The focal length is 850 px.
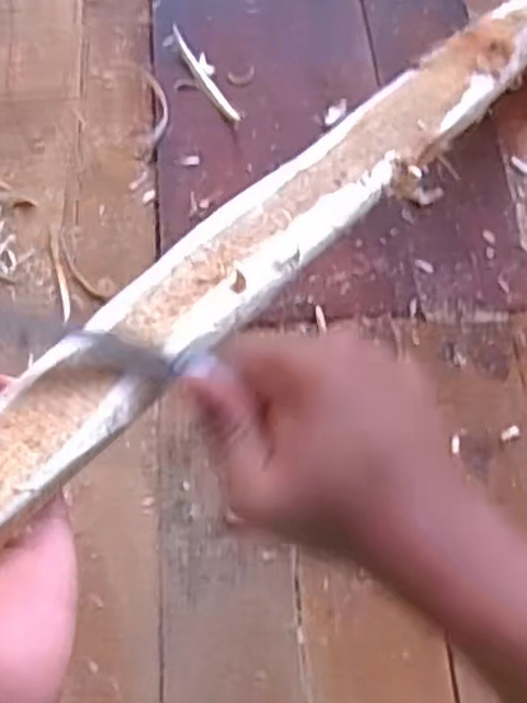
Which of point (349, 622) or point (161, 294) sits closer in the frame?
point (161, 294)

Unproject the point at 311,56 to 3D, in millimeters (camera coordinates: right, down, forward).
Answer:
(42, -257, 728)

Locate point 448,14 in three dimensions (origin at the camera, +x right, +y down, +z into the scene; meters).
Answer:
(0.166, -0.302, 0.753)

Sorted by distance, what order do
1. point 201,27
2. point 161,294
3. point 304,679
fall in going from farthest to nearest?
point 201,27 → point 304,679 → point 161,294

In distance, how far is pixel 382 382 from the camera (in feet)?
1.19

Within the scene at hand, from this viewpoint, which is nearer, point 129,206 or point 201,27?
point 129,206

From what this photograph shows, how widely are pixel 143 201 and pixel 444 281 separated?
242mm

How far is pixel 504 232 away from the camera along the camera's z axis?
0.67m

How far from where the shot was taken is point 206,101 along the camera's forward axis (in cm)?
70.3

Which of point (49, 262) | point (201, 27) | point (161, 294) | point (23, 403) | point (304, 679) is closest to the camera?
point (23, 403)

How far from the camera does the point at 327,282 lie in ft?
2.10

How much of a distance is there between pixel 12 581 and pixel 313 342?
150 mm

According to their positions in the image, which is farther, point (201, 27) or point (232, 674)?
point (201, 27)

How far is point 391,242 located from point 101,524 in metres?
0.30

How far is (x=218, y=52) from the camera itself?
2.381ft

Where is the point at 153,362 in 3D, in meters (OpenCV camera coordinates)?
(-0.046, 0.005, 0.352)

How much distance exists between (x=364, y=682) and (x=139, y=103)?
0.48m

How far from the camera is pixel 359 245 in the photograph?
2.144 feet

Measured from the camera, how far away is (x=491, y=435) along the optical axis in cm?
59.4

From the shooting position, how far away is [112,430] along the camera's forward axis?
33.6 centimetres

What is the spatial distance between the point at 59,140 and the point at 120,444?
0.896ft

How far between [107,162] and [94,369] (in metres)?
0.39

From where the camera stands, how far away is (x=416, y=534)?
1.104 feet
